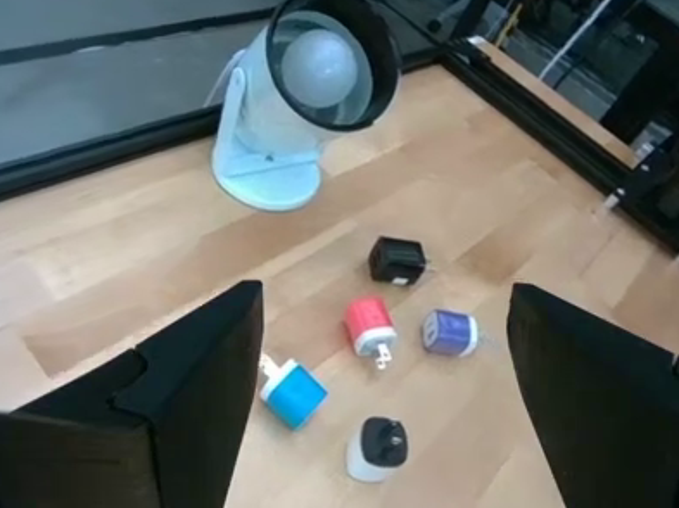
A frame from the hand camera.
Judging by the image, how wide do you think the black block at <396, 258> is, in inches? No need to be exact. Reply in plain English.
The span of the black block at <396, 258> from edge to edge is 2 inches.
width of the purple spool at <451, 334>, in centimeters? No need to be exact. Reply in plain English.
The purple spool at <451, 334> is approximately 4 centimeters in width.
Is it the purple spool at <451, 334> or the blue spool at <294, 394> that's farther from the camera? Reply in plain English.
Between the purple spool at <451, 334> and the blue spool at <294, 394>, the one lying at greater depth is the purple spool.
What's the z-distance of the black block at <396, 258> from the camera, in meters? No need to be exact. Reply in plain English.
From where the picture was taken, the black block at <396, 258> is about 0.48 meters away.
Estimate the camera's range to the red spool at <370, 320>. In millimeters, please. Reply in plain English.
From the viewpoint of this photo, the red spool at <370, 320> is 427 millimeters away.
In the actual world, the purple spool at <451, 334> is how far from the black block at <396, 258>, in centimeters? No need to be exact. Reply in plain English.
Straight-line distance, the purple spool at <451, 334> to the black block at <396, 258>: 8 centimeters.
